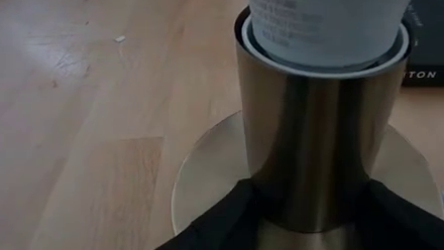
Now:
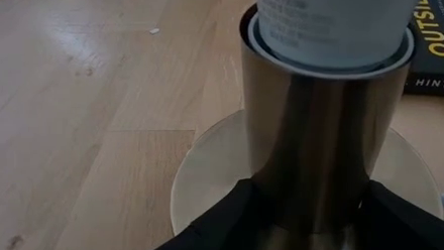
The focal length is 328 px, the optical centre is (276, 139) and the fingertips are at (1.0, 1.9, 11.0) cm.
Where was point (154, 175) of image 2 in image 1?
[124, 186]
